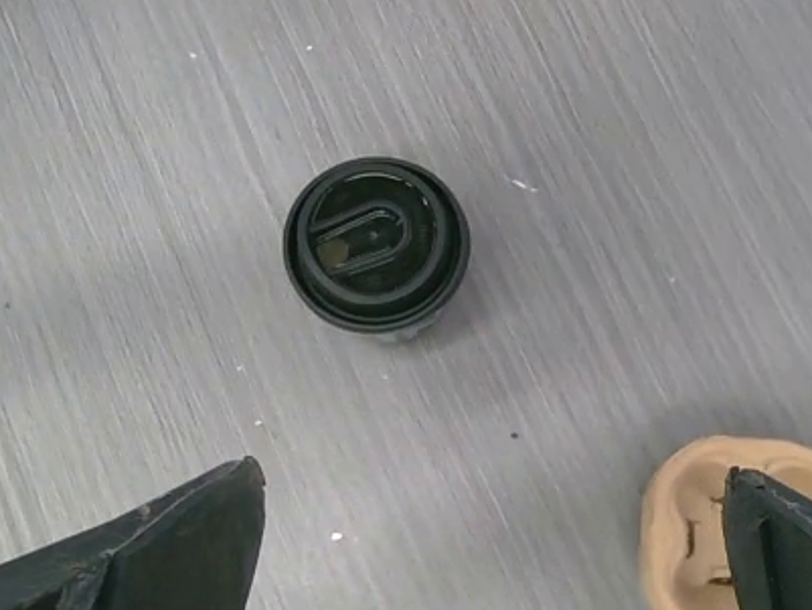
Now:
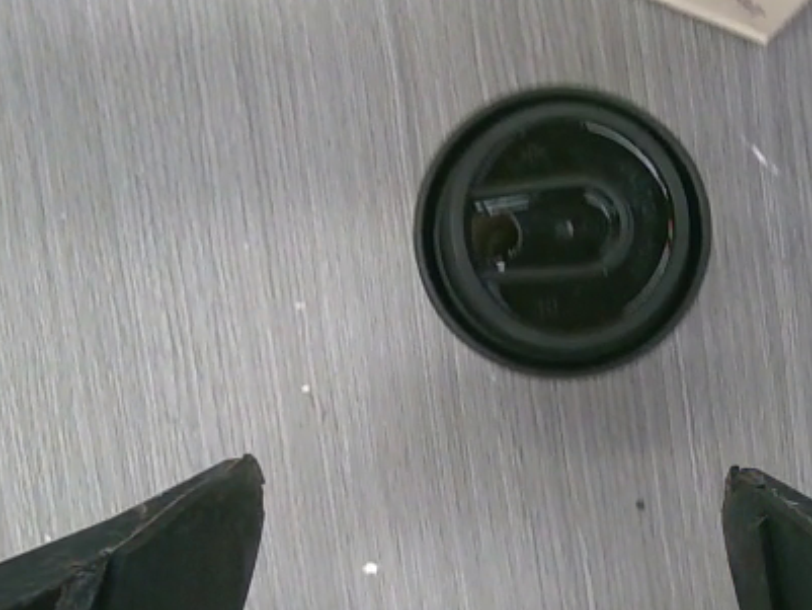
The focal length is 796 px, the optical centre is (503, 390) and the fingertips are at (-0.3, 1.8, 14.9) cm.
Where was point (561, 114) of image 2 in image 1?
[349, 172]
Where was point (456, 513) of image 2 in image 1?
[386, 479]
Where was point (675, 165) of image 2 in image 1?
[422, 179]
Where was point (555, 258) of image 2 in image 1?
[370, 252]
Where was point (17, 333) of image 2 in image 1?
[49, 443]
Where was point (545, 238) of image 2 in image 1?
[361, 243]
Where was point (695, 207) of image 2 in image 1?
[447, 202]
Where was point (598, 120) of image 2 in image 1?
[371, 170]
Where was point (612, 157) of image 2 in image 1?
[385, 187]
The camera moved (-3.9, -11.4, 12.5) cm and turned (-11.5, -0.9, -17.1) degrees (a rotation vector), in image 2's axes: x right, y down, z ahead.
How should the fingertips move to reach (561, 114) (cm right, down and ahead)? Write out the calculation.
Same point in image 1: (349, 172)
Lens distortion: small
Without the rotation = (349, 172) rotated by (11.5, 0.9, 17.1) degrees = (451, -48)
Disparity in y = -48 - 114 = -162 px
Pixels from centre = -48 - 390 = -438 px
Depth = (focal length · move down - pixels from centre · move ahead) / disparity = (796 · (-11.4) - (-438) · 12.5) / (-162) = (-9074.4 - (-5475)) / (-162) = -3599.4 / (-162) = 22.2 cm
Right of the camera = (x - centre x) · depth / focal length = (561 - 503) · 22.2 / 796 = 1.6 cm
Down from the camera = (y - centre y) · depth / focal length = (114 - 390) · 22.2 / 796 = -7.7 cm
From the fingertips = (right, down, depth) - fingertips = (1.6, -7.7, 22.2) - (-0.3, 1.8, 14.9) = (1.9, -9.5, 7.3) cm
Between the fingers? no
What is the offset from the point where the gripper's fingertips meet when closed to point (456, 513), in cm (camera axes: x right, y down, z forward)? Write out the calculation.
Same point in image 1: (386, 479)
Lens distortion: small
Without the rotation = (386, 479) rotated by (11.5, 0.9, 17.1) degrees = (401, 284)
Disparity in y = 284 - 513 = -229 px
Pixels from centre = 284 - 390 = -106 px
Depth = (focal length · move down - pixels from centre · move ahead) / disparity = (796 · (-11.4) - (-106) · 12.5) / (-229) = (-9074.4 - (-1325)) / (-229) = -7749.4 / (-229) = 33.8 cm
Right of the camera = (x - centre x) · depth / focal length = (456 - 503) · 33.8 / 796 = -2.0 cm
Down from the camera = (y - centre y) · depth / focal length = (513 - 390) · 33.8 / 796 = 5.2 cm
From the fingertips = (right, down, depth) - fingertips = (-2.0, 5.2, 33.8) - (-0.3, 1.8, 14.9) = (-1.7, 3.4, 18.9) cm
Between the fingers? no
